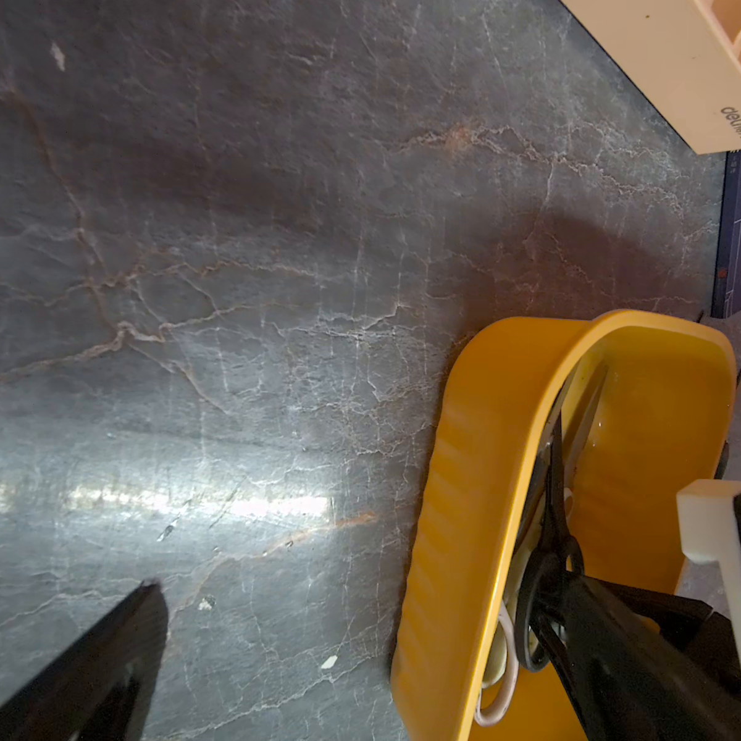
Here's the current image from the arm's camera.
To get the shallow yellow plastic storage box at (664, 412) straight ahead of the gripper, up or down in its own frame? To aim directly at the shallow yellow plastic storage box at (664, 412), the end effector must shift, in its own frame, down.
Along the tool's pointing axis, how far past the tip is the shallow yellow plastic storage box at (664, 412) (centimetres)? The shallow yellow plastic storage box at (664, 412) is 14.6 cm ahead.
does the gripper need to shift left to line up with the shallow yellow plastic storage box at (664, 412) no
